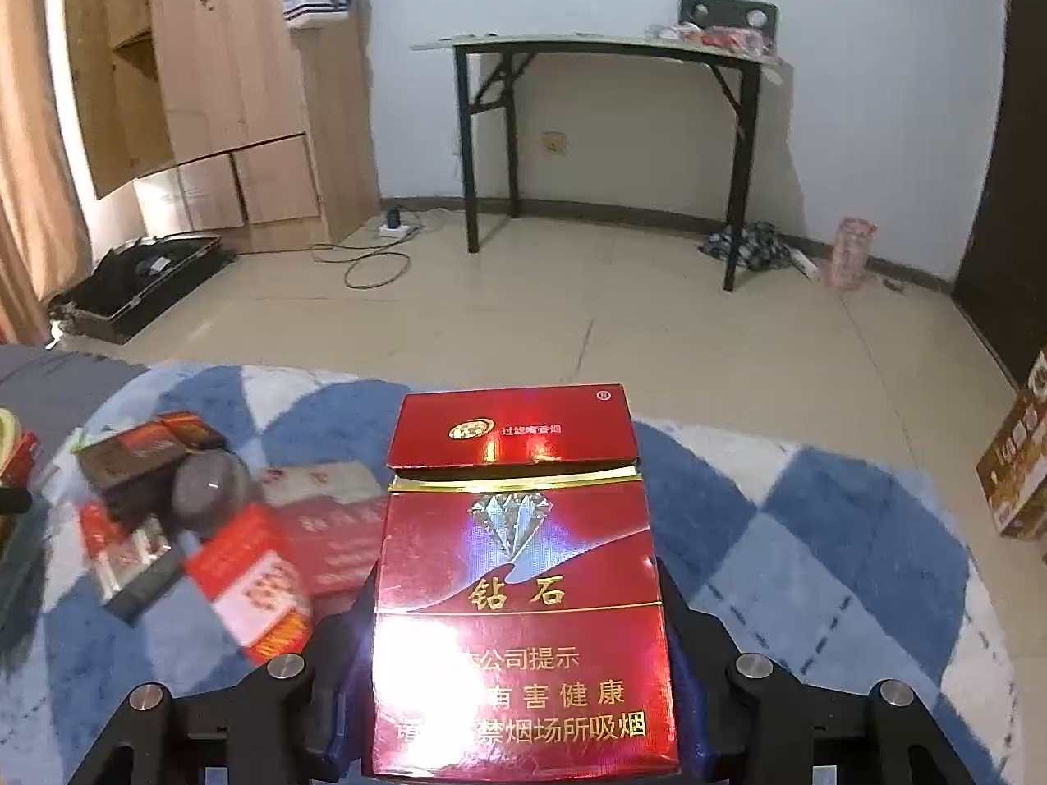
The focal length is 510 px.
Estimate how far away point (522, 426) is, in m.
0.120
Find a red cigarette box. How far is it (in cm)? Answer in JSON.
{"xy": [519, 658], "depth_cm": 8.7}
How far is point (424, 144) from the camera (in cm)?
174.0
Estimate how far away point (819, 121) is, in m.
1.291
